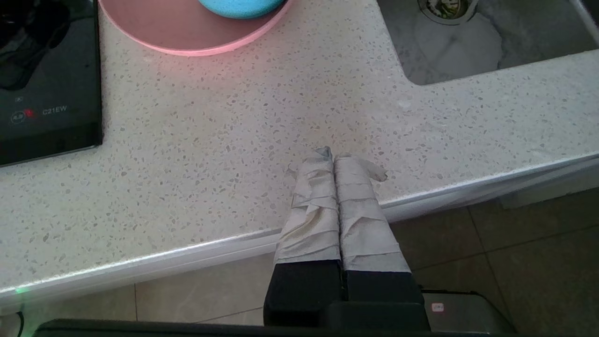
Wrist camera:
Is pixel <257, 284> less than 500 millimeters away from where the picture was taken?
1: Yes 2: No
2
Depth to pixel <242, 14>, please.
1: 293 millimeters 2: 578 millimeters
1
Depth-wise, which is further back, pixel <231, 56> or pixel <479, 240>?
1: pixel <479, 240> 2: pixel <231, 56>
1
